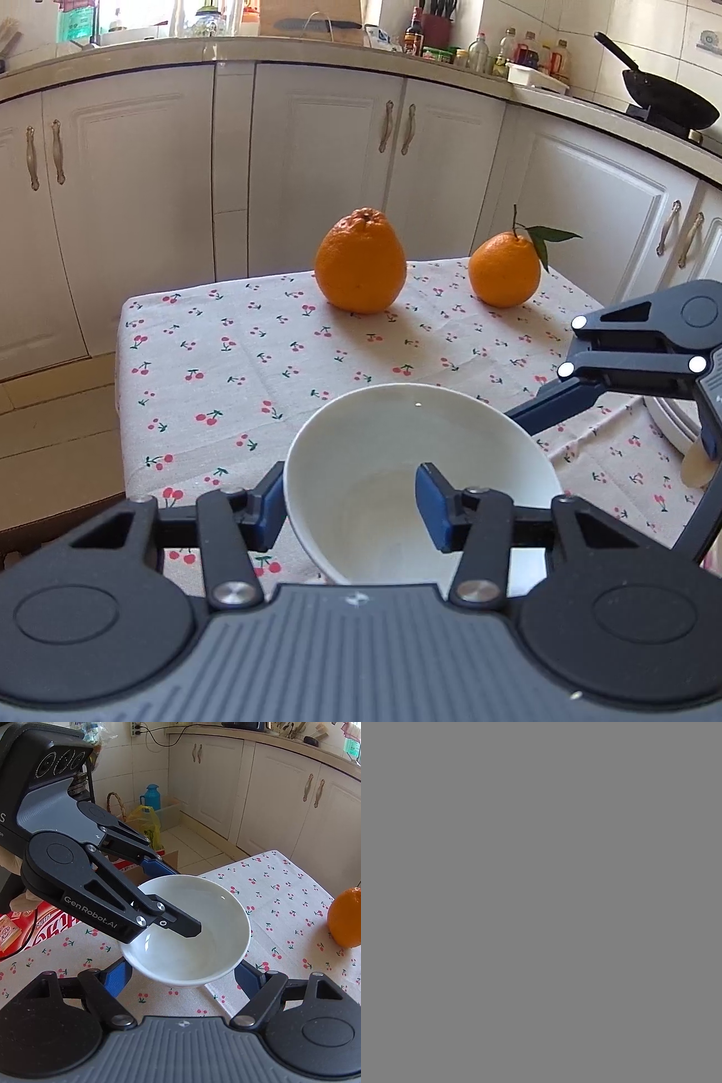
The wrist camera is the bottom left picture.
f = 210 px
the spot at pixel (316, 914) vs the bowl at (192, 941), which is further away The spot at pixel (316, 914)
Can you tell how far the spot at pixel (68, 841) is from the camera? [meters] 0.114m
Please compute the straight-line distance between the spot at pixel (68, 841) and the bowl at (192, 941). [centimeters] 12.4cm
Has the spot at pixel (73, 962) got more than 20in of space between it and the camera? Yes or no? No
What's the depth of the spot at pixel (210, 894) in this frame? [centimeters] 17.8cm
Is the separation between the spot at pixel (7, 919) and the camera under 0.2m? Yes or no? No
